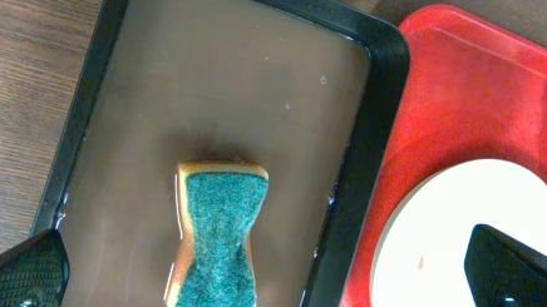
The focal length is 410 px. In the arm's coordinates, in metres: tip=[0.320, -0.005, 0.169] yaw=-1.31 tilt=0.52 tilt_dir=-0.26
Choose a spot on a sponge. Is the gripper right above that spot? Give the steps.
Sponge: at (216, 243)
Spot straight below the gripper: (192, 154)
Offset right in the image ~ 0.011 m
Offset up in the image ~ -0.051 m
Image right, in the arm's axes = (cos(yaw), sin(yaw)) = (cos(-1.31), sin(-1.31)) = (0.258, -0.966)
Image up, in the arm's axes = (-sin(yaw), cos(yaw)) = (0.966, 0.258)
Move = offset right * image right + offset up * image up = 0.011 * (0.258, -0.966) + (-0.051) * (0.966, 0.258) = (-0.046, -0.024) m
New position = tip + move = (0.320, -0.005) + (-0.046, -0.024) = (0.274, -0.029) m
Length of the move = sqrt((-0.046)**2 + (-0.024)**2) = 0.052 m
Lined up (within 0.02 m)? 0.052 >= 0.02, so no
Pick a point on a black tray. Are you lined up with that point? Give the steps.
Black tray: at (242, 79)
Spot straight below the gripper: (192, 154)
Offset right in the image ~ 0.032 m
Offset up in the image ~ 0.049 m
Image right, in the arm's axes = (cos(yaw), sin(yaw)) = (cos(-1.31), sin(-1.31)) = (0.258, -0.966)
Image up, in the arm's axes = (-sin(yaw), cos(yaw)) = (0.966, 0.258)
Move = offset right * image right + offset up * image up = 0.032 * (0.258, -0.966) + 0.049 * (0.966, 0.258) = (0.056, -0.018) m
New position = tip + move = (0.320, -0.005) + (0.056, -0.018) = (0.376, -0.023) m
Length of the move = sqrt(0.056**2 + (-0.018)**2) = 0.059 m
Lined up (within 0.02 m)? 0.059 >= 0.02, so no
